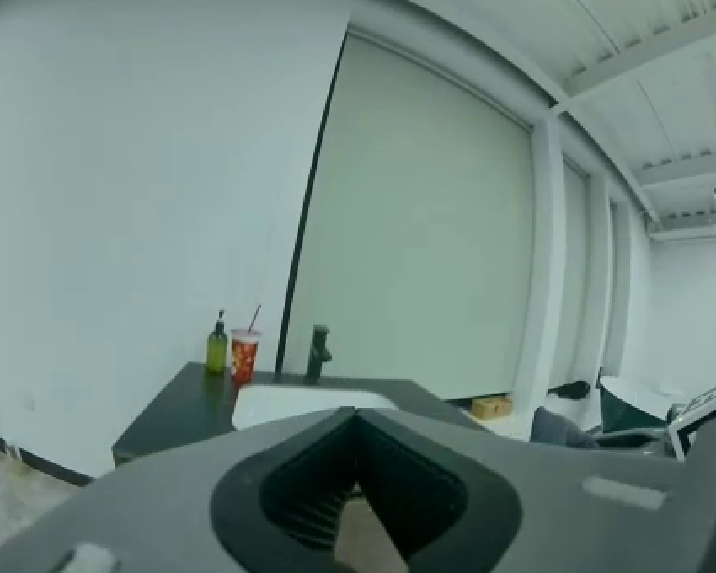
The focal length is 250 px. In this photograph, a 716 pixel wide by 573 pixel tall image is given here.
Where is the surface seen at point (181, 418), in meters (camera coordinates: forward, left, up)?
(0.393, 0.337, -0.255)

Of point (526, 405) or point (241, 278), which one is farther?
point (526, 405)

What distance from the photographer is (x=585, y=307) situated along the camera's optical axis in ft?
6.180

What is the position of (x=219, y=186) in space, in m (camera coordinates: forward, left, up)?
(0.776, 0.475, 0.348)

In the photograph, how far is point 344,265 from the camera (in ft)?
3.605

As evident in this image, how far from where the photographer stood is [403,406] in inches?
26.27

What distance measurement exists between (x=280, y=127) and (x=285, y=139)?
54 mm

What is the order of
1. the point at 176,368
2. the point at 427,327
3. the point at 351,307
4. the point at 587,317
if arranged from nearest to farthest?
the point at 176,368, the point at 351,307, the point at 427,327, the point at 587,317

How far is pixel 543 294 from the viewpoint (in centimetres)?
142.7

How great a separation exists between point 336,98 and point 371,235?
70.2cm

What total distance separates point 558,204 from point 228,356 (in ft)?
6.864

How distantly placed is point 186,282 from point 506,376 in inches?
70.85

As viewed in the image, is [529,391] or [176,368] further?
[529,391]

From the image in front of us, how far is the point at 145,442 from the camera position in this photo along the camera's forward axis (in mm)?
293

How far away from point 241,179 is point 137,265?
0.465 metres

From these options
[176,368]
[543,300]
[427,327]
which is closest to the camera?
[176,368]

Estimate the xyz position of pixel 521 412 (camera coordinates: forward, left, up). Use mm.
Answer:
(1393, -1060, -811)

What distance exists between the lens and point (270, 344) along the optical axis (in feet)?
2.800

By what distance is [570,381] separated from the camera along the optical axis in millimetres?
1828

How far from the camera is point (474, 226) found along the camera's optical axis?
1.350 metres

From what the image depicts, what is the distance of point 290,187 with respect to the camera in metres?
0.865

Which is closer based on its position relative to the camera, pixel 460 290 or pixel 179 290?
pixel 179 290

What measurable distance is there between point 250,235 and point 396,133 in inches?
35.49
